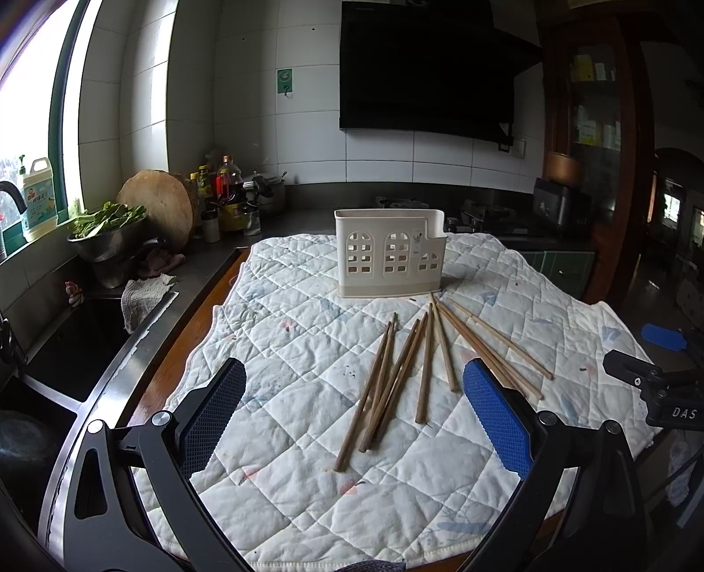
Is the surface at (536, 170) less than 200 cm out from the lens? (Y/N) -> Y
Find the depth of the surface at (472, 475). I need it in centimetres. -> approx. 18.6 cm
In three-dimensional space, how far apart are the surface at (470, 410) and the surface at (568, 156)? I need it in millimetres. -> approx. 1247 mm
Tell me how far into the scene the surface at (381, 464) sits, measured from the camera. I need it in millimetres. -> approx. 210 mm
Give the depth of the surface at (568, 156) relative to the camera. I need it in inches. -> approx. 33.1 in
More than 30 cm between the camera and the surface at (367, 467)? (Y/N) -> N
